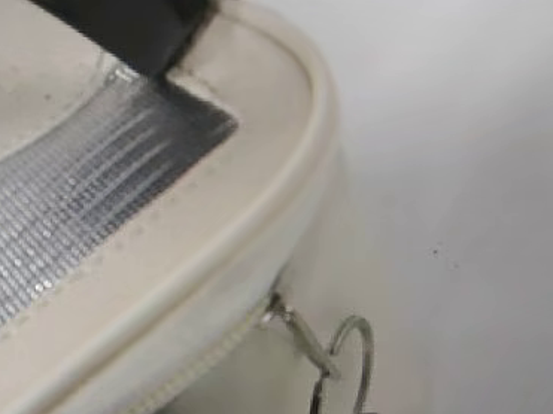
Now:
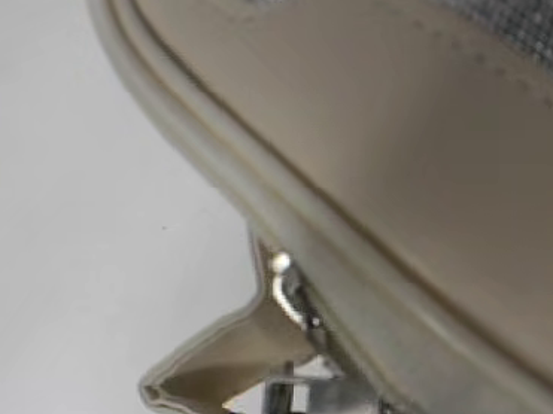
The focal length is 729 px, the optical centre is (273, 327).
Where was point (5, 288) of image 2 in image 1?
out of view
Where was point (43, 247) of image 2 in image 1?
out of view
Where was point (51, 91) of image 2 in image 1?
out of view
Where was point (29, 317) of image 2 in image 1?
out of view
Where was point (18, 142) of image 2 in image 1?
out of view
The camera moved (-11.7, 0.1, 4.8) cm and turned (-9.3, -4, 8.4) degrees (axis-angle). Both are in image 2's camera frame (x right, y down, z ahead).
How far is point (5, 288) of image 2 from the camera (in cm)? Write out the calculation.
In image 1: out of view, so can't triangulate
Depth ≈ 28.2 cm
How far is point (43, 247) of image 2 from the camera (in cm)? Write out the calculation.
In image 1: out of view, so can't triangulate
Depth ≈ 27.6 cm
